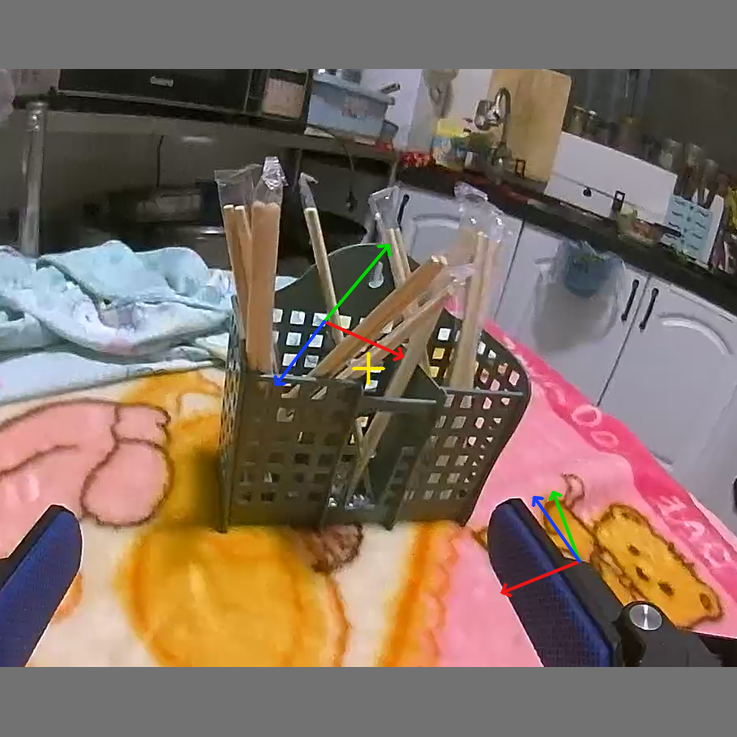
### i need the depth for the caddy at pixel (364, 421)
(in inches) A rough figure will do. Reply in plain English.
From the viewpoint of this photo, the caddy at pixel (364, 421) is 11 in away.

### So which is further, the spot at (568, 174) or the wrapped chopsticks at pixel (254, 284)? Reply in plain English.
Ranking the spot at (568, 174) and the wrapped chopsticks at pixel (254, 284) by depth, the farther comes out as the spot at (568, 174).

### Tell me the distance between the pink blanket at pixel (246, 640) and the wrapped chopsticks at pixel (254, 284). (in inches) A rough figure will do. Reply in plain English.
The segment joining the pink blanket at pixel (246, 640) and the wrapped chopsticks at pixel (254, 284) has a length of 7 in.

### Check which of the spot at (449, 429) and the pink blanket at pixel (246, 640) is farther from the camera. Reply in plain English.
Of the spot at (449, 429) and the pink blanket at pixel (246, 640), the more remote from the camera is the spot at (449, 429).

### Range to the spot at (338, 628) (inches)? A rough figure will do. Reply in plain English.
Seen from the camera, the spot at (338, 628) lies at a depth of 9 in.

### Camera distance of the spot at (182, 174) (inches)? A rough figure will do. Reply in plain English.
The image puts the spot at (182, 174) at a depth of 48 in.

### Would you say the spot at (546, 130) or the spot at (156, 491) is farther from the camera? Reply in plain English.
When the spot at (546, 130) and the spot at (156, 491) are compared by camera distance, the farther is the spot at (546, 130).

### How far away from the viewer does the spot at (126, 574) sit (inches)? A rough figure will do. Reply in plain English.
The spot at (126, 574) is at a depth of 9 in.

